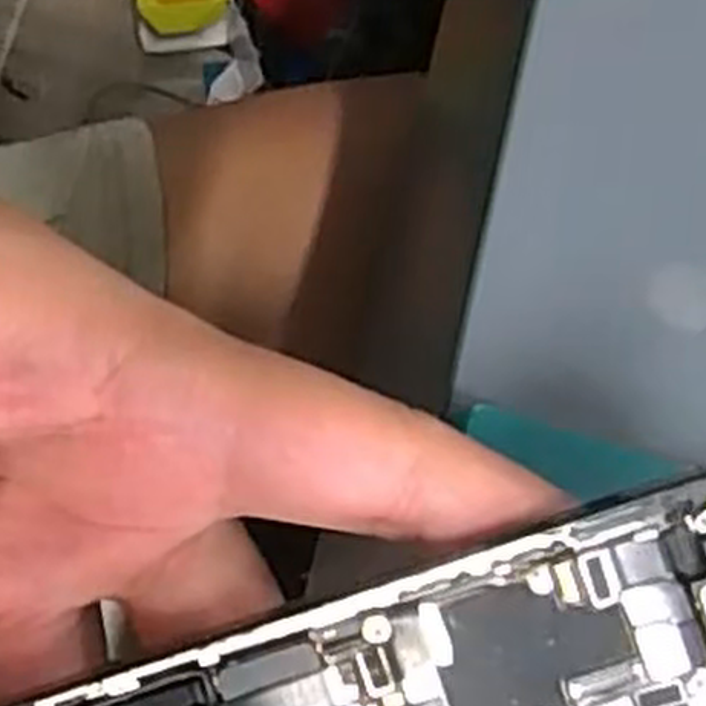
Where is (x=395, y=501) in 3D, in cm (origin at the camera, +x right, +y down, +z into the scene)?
(0.6, 2.2, 17.4)

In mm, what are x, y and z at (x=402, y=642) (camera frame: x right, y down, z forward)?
(7, 42, 172)

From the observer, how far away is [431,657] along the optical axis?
0.564 feet

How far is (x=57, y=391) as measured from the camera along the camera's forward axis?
0.159m

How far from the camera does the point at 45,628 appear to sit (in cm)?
18.6

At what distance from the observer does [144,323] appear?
6.49 inches

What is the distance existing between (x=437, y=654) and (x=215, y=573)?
0.036 metres

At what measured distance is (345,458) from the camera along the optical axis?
6.72 inches

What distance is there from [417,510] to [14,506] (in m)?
0.066

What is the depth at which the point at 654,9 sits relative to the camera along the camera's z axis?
260 millimetres

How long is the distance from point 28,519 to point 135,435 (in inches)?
1.30

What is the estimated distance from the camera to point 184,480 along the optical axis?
6.72 inches

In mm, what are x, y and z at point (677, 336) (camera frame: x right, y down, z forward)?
(68, -4, 253)

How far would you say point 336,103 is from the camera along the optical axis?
20.62 inches

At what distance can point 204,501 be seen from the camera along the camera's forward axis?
0.573 feet

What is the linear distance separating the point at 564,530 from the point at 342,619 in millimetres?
35
